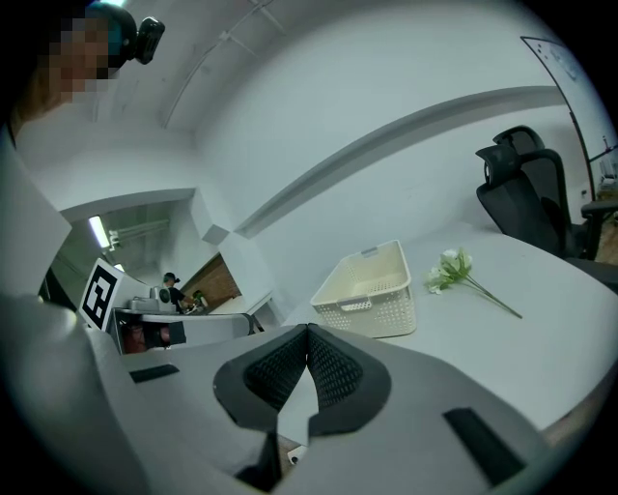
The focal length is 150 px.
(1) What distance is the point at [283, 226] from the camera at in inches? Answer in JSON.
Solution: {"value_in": 53.4}
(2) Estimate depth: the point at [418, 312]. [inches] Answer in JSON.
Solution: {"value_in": 12.3}
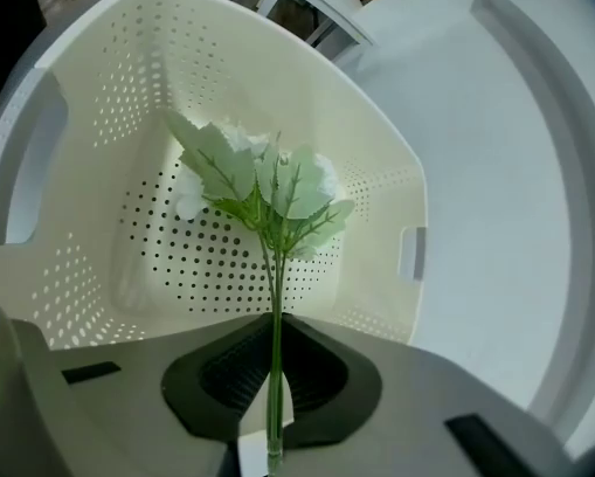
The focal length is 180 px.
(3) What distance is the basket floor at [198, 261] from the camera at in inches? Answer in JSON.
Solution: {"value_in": 7.0}
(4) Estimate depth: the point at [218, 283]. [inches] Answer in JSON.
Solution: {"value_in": 7.5}
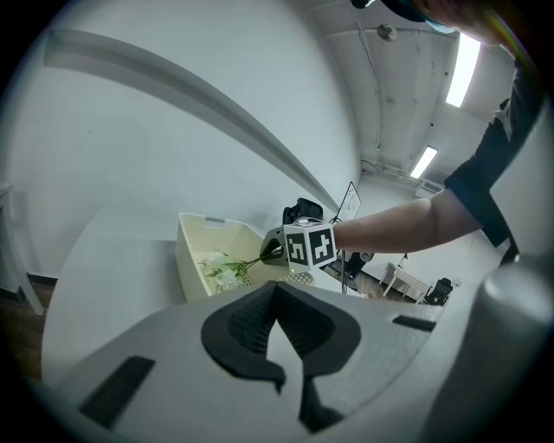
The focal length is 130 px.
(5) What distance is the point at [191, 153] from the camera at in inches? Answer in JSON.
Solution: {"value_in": 26.9}
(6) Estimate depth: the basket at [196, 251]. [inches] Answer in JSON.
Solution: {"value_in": 16.0}
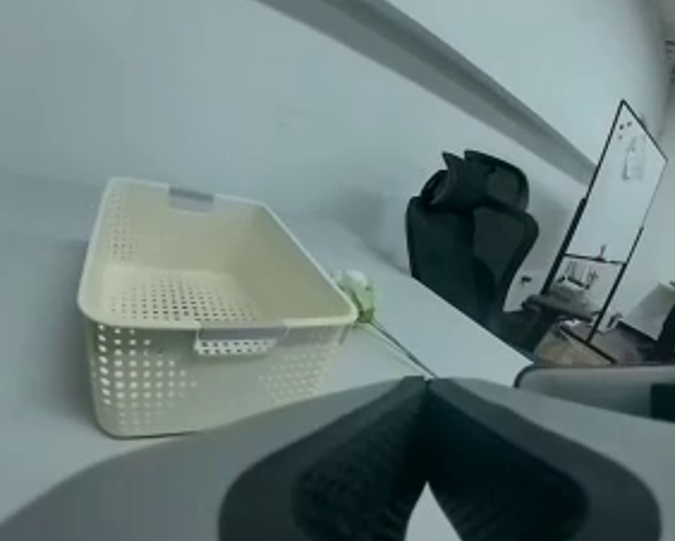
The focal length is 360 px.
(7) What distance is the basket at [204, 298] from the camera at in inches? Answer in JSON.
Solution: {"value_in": 22.7}
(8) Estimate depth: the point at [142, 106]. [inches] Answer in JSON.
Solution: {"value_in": 35.6}
